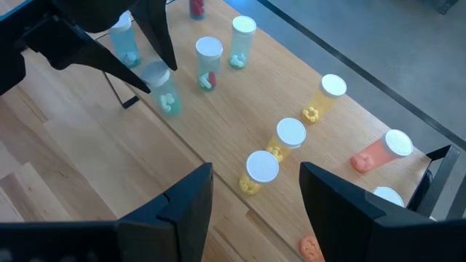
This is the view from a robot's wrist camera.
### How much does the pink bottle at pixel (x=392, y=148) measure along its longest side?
The object referred to as the pink bottle at pixel (x=392, y=148) is roughly 2.6 inches long.

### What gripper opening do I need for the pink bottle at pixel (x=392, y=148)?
A gripper closing on the pink bottle at pixel (x=392, y=148) needs an opening of about 1.0 inches.

